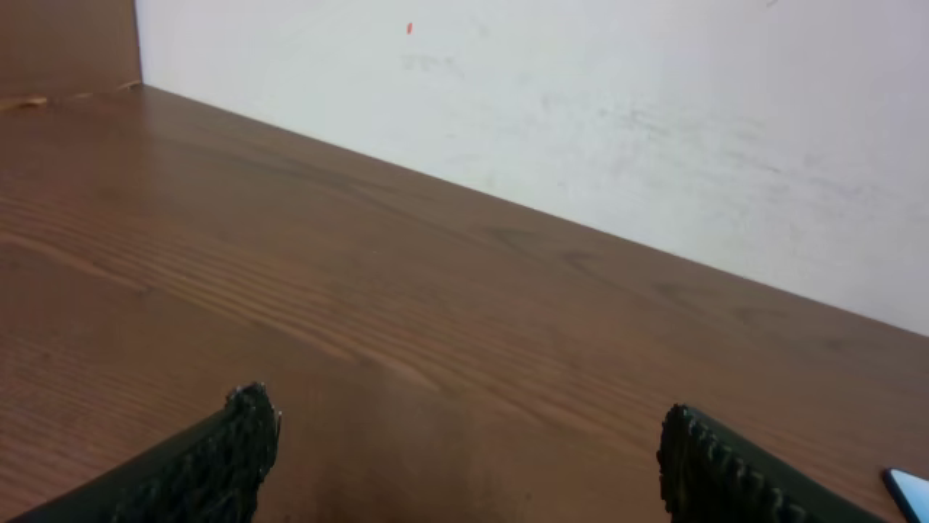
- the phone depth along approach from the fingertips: 17cm
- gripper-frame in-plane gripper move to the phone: 33cm to the right and 23cm down
